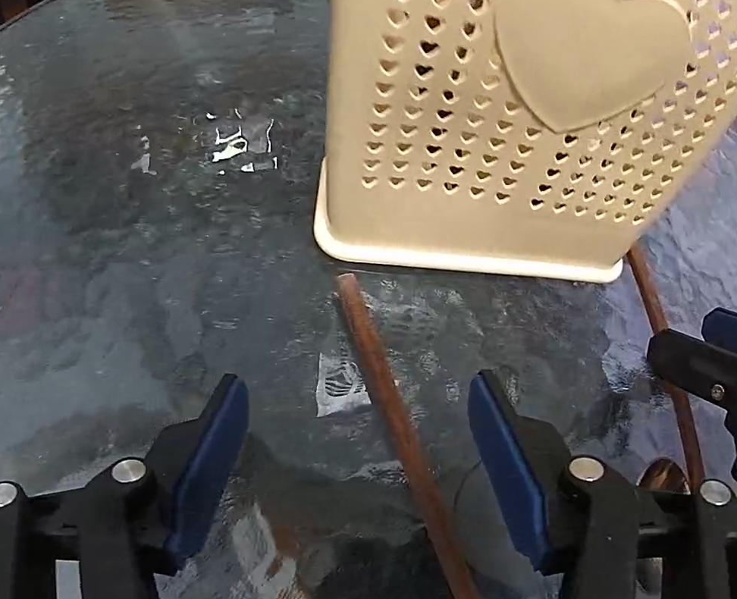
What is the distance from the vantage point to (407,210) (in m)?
0.155

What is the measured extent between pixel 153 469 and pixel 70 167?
181 millimetres

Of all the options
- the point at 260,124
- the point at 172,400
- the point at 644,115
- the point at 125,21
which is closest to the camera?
the point at 644,115

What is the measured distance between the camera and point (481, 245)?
16.9 centimetres

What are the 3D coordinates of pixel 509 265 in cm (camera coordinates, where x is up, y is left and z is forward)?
(1.3, -5.5, 17.6)

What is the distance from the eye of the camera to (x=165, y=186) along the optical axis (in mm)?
187

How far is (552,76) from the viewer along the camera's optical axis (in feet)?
0.340

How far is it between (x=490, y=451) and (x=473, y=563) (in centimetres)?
5.0

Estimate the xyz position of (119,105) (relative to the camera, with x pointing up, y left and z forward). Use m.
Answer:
(0.105, 0.139, 0.216)

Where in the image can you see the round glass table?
(58,203)

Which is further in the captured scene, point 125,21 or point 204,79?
point 125,21

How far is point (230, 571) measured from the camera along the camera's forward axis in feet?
0.373

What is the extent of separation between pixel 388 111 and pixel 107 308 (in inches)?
4.75

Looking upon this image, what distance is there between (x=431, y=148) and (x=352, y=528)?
115 millimetres

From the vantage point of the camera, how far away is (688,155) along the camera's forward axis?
0.123 meters

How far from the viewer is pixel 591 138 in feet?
0.401

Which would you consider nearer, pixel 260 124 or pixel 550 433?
pixel 550 433

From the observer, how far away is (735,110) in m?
0.104
